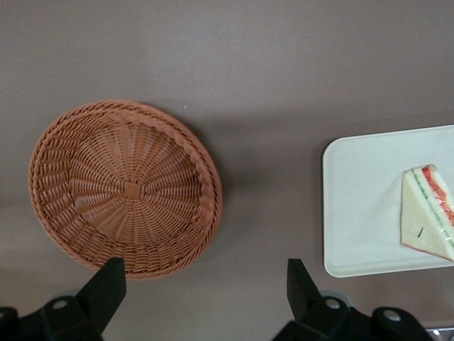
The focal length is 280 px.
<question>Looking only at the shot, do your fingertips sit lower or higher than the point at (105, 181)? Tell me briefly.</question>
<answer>In the shot, the fingertips appear lower than the point at (105, 181).</answer>
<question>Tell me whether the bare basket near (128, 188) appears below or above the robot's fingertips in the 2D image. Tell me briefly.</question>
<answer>The bare basket near (128, 188) appears above the robot's fingertips in the 2D image.</answer>
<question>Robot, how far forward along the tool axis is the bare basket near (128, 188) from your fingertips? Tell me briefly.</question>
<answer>29 centimetres ahead.</answer>
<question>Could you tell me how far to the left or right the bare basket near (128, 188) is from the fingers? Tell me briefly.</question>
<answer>Something like 15 centimetres to the left.</answer>
